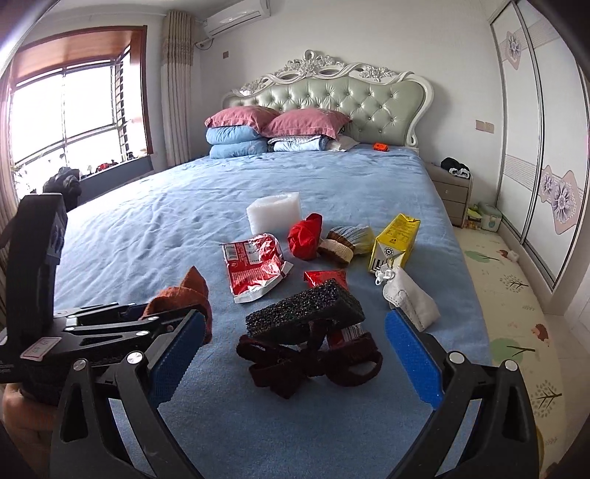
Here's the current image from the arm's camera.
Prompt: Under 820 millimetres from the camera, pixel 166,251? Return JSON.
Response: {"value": true}

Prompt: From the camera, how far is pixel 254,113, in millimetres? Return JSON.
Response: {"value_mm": 1582}

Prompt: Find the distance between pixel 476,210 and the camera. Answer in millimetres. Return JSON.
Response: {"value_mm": 1496}

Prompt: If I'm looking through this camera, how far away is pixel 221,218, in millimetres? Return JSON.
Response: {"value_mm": 482}

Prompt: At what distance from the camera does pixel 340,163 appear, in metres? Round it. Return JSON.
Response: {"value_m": 1.01}

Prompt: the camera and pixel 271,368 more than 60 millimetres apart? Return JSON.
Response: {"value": true}

